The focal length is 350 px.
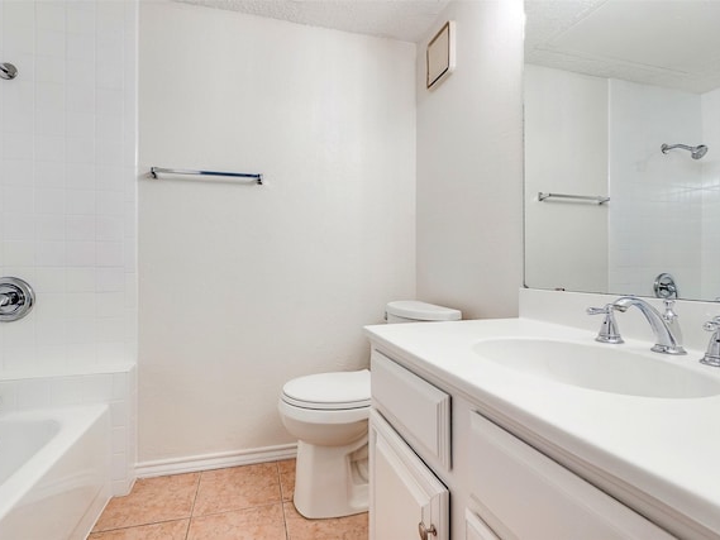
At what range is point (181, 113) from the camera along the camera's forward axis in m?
1.59

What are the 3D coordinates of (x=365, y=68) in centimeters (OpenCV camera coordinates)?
(2, -106, 186)

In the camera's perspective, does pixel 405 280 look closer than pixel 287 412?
No

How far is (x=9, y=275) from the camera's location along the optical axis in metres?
1.38

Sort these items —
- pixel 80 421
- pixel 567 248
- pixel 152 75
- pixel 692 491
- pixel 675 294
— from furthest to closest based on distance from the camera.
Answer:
pixel 152 75
pixel 80 421
pixel 567 248
pixel 675 294
pixel 692 491

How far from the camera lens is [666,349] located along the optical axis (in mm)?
712

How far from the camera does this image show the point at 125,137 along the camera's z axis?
1.51m

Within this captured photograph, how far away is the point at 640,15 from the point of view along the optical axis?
2.82 ft

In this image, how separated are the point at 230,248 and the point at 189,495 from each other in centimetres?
106

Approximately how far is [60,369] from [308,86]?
1.69m

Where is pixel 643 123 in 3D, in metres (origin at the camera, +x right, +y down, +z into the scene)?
(0.64, -0.33, 0.83)

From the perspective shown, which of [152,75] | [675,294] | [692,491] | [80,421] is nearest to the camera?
[692,491]

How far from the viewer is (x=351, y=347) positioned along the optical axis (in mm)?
1841

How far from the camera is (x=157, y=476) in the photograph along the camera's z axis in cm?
155

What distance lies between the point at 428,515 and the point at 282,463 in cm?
126

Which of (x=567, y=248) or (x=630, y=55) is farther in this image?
(x=567, y=248)

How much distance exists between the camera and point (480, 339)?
826 millimetres

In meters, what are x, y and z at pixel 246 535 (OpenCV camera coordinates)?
(-0.40, 0.93, 1.22)

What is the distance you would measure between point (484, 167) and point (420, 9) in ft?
2.95

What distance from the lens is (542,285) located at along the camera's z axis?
1.12 m

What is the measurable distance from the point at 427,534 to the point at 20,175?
1.90m

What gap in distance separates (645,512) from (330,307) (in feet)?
5.05

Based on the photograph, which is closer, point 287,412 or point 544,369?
point 544,369
